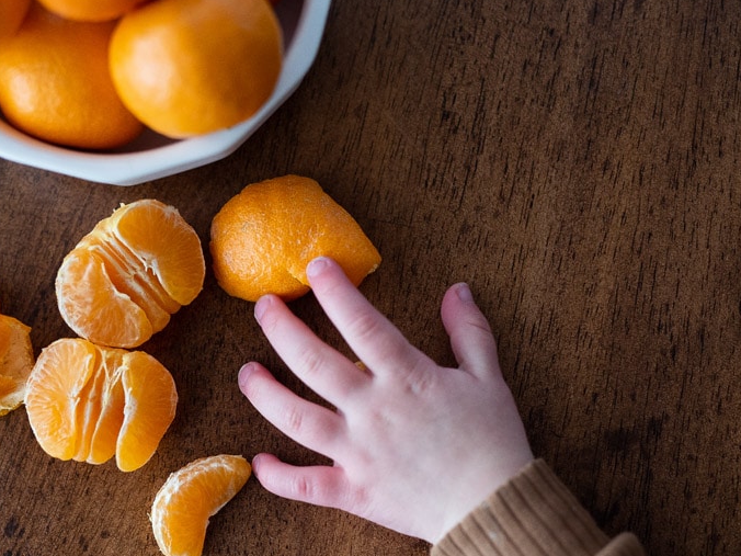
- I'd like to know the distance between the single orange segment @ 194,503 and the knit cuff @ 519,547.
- A string stretched from the single orange segment @ 194,503 to the knit cuff @ 519,547 would measure 11.8 cm.
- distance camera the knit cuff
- The estimated depth of the knit cuff from the camera is 37.4 cm.
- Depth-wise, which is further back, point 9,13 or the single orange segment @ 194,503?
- Checking point 9,13 against the single orange segment @ 194,503, the farther from the camera turns out to be the single orange segment @ 194,503.
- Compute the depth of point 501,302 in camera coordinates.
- The distance between the lens and point 501,302 is 41.5 cm.
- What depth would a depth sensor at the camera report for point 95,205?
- Seen from the camera, point 95,205 lies at a depth of 42.2 cm.
